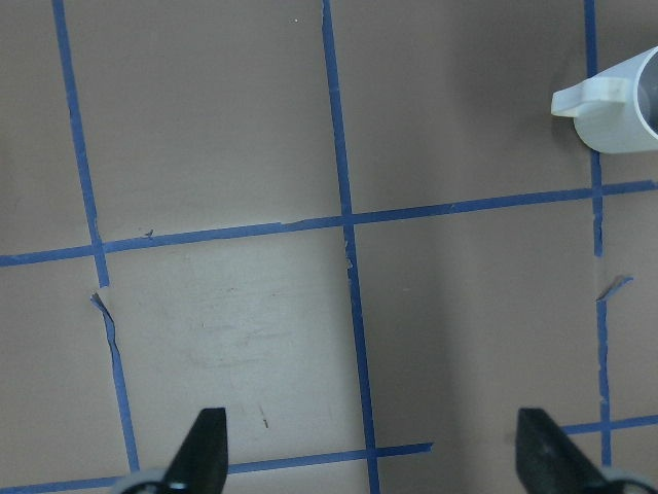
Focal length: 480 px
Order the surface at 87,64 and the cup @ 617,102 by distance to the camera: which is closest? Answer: The cup @ 617,102.
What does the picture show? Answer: A flat surface marked with a grid of blue tape has a white cup near its upper right corner, with dark gripper fingers at the bottom edge.
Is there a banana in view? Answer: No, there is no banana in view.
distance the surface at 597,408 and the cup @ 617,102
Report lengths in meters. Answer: About 0.303 m.
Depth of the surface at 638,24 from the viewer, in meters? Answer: About 0.435 m.
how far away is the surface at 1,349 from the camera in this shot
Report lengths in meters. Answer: About 0.463 m.
